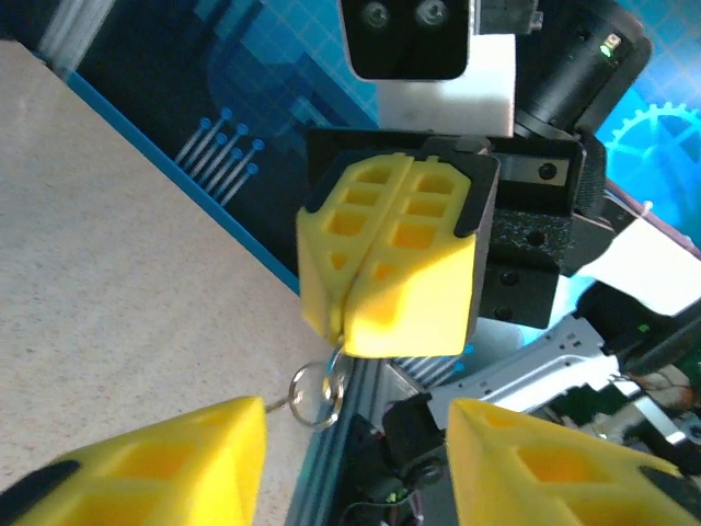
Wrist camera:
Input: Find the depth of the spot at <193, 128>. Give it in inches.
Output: about 29.3 in
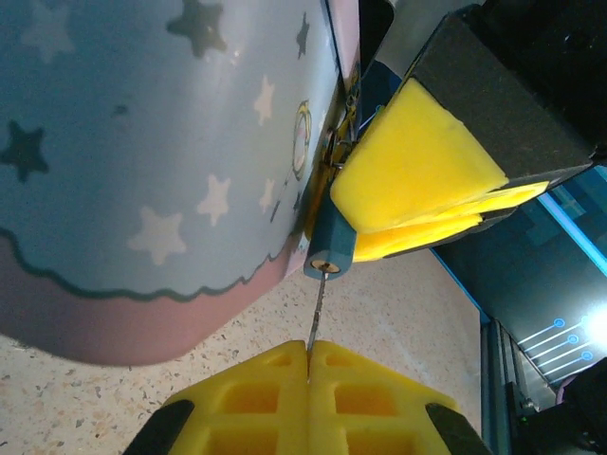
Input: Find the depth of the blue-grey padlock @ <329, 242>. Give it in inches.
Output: about 3.7 in
